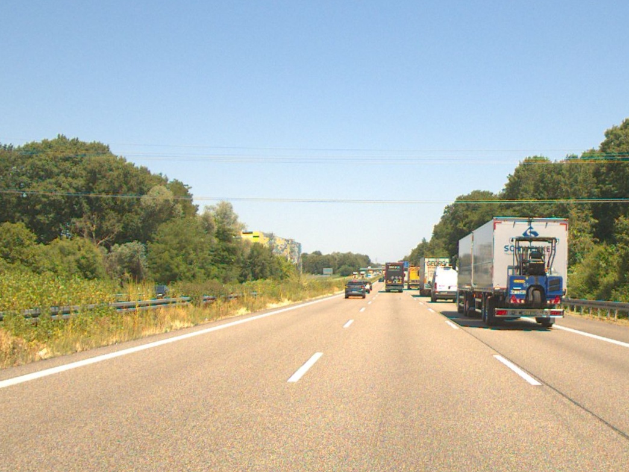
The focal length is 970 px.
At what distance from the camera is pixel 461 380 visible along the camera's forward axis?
1493 cm

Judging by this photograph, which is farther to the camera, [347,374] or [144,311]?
[144,311]

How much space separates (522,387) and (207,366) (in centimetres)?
593

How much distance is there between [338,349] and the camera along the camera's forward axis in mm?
21728

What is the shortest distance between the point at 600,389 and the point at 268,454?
272 inches

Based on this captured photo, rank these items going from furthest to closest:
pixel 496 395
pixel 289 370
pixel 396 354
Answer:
pixel 396 354 > pixel 289 370 > pixel 496 395

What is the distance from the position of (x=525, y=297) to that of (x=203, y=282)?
1966 centimetres

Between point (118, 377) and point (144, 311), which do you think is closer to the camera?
point (118, 377)

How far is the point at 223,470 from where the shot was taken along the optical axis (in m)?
7.85

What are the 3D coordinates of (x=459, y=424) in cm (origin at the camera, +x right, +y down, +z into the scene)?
(155, 192, 1025)

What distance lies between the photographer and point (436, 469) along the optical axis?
25.7 feet

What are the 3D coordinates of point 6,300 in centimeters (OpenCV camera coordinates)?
(-631, 128, 2074)

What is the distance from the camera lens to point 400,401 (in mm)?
12372

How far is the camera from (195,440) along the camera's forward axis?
9.40 meters

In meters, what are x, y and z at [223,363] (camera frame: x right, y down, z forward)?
(-1.63, 2.20, 17.79)

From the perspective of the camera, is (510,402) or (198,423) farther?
(510,402)

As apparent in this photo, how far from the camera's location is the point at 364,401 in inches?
488

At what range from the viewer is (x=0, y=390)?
44.2 ft

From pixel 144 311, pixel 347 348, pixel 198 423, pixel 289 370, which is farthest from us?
pixel 144 311

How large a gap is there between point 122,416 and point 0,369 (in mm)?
6663

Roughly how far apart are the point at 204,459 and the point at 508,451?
2709 mm

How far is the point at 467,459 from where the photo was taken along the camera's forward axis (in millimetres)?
8266

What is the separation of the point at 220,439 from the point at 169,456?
1.03m
